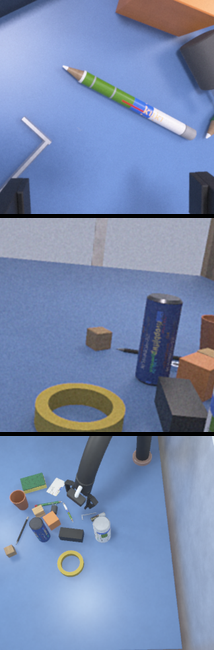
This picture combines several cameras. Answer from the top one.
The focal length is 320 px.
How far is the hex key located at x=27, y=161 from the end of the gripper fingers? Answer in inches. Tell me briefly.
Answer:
The gap is 3.2 inches.
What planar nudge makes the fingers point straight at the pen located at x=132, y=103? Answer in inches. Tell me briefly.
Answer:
That's 0.9 inches right and 1.1 inches up.
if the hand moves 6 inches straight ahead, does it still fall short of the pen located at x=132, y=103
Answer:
No
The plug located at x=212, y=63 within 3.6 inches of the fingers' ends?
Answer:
No
